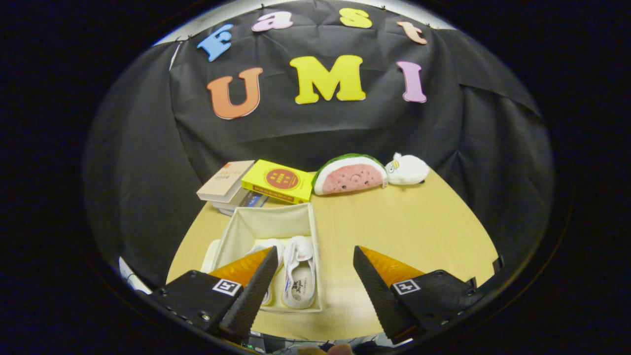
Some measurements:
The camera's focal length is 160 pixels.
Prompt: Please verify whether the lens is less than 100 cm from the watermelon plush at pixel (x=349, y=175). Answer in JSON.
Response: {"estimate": true}

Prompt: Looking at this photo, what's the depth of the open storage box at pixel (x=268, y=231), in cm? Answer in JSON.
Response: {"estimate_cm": 40}

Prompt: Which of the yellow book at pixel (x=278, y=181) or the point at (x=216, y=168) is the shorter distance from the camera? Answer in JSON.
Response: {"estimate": "yellow book at pixel (x=278, y=181)"}

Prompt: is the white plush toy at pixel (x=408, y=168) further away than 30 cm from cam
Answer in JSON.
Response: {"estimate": true}

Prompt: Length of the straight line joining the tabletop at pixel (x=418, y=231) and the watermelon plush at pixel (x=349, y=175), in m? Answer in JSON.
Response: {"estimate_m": 0.34}

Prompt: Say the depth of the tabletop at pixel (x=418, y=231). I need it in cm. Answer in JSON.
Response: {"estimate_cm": 40}

